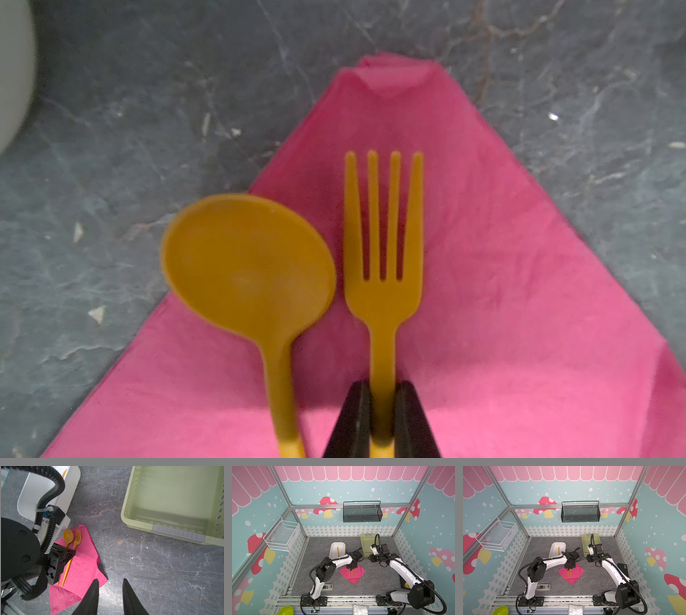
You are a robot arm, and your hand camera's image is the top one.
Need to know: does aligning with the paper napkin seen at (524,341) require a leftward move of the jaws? No
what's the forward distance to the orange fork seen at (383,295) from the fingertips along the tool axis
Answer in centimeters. 0.6 centimeters or so.
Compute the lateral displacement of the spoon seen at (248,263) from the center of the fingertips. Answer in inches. 1.3 inches to the left, roughly.
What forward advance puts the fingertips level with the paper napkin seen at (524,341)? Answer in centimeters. Approximately 0.7 centimeters.
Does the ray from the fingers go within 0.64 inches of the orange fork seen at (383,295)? No
